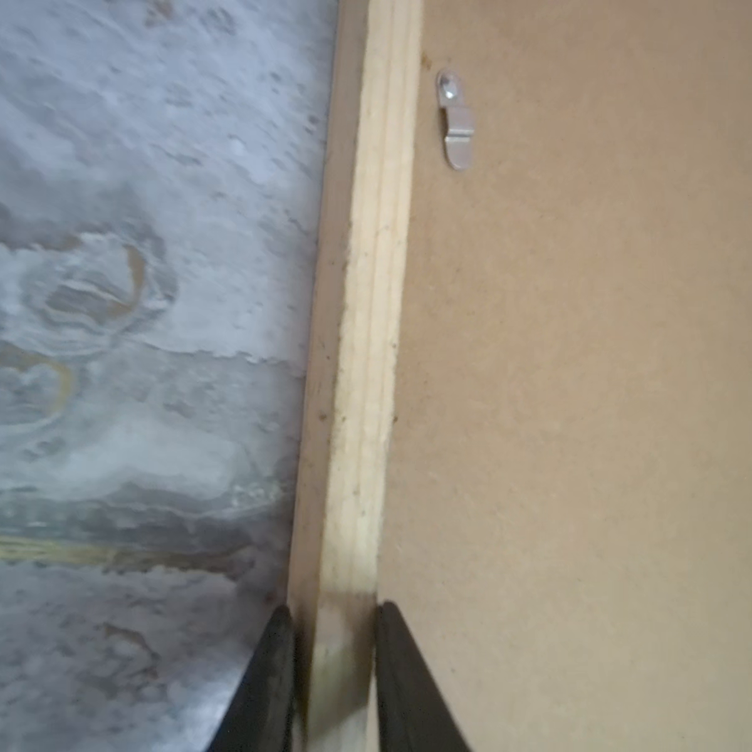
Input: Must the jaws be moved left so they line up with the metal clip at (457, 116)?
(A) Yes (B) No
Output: (B) No
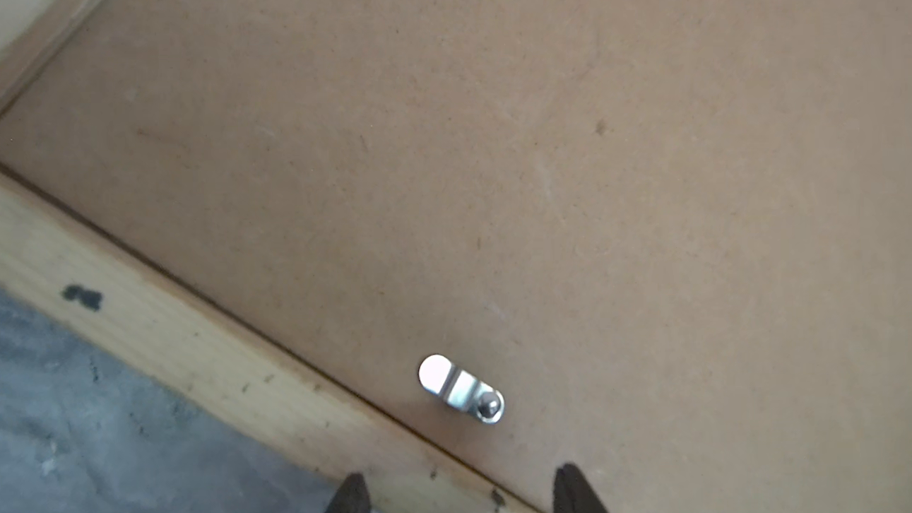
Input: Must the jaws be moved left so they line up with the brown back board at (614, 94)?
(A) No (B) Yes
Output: (A) No
